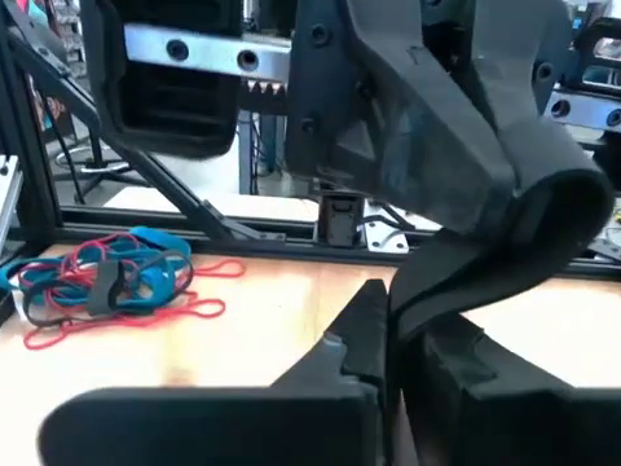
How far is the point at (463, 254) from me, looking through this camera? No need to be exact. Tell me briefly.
Around 8 cm.
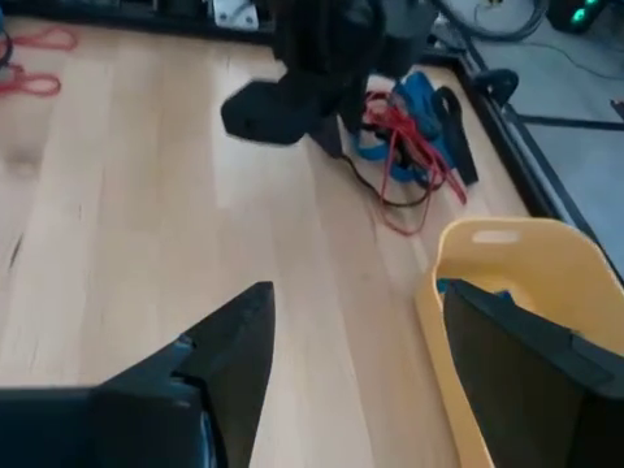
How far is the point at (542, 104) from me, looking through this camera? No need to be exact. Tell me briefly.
Around 230 cm.
